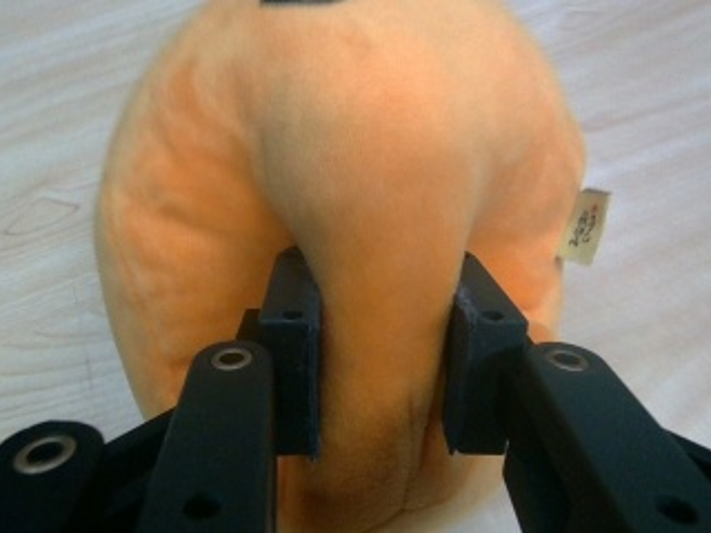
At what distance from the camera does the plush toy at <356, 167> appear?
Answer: 8.4 cm
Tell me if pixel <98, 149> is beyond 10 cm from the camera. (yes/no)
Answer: yes
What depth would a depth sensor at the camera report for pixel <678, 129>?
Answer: 20.6 cm
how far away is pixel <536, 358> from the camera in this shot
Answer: 7.4 cm
